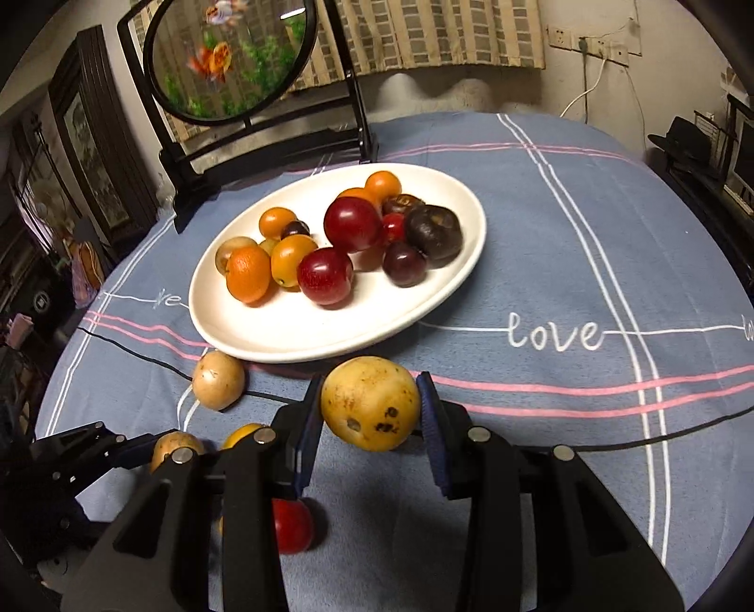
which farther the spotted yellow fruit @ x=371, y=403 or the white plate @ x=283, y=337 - The white plate
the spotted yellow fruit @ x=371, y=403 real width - 0.039 m
